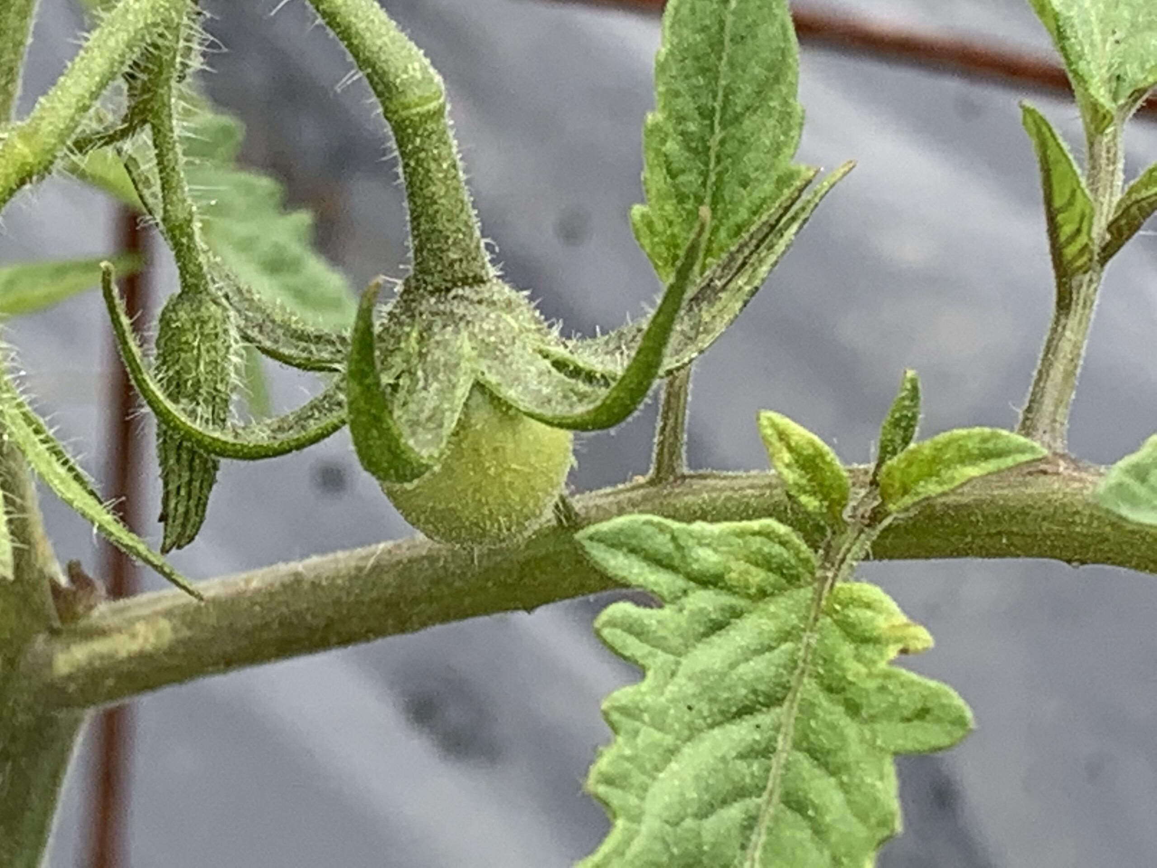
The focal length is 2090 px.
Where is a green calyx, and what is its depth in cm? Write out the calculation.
Position in the image: (200, 398)
Endpoints: (180, 546), (200, 296)
Apparent size = √((200 − 180)² + (546 − 296)²) = 251 px
True size ≈ 1.5 cm
Depth = focal length × true size ÷ apparent size = 2090 × 1.5 ÷ 251 = 12.5 cm
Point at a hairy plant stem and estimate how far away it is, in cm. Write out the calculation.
Position in the image: (1075, 307)
Endpoints: (1042, 445), (1119, 122)
Apparent size = √((1119 − 1042)² + (445 − 122)²) = 332 px
True size ≈ 2.2 cm
Depth = focal length × true size ÷ apparent size = 2090 × 2.2 ÷ 332 = 13.8 cm
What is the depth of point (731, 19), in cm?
13.3
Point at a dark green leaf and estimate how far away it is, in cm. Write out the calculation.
Position in the image: (1062, 200)
Endpoints: (1030, 106), (1067, 290)
Apparent size = √((1067 − 1030)² + (290 − 106)²) = 188 px
True size ≈ 1.2 cm
Depth = focal length × true size ÷ apparent size = 2090 × 1.2 ÷ 188 = 13.3 cm
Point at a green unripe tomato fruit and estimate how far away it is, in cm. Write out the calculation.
Position in the image: (488, 476)
Endpoints: (414, 524), (569, 432)
Apparent size = √((569 − 414)² + (524 − 432)²) = 180 px
True size ≈ 1.1 cm
Depth = focal length × true size ÷ apparent size = 2090 × 1.1 ÷ 180 = 12.8 cm
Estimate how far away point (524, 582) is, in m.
0.14
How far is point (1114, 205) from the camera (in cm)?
13.6
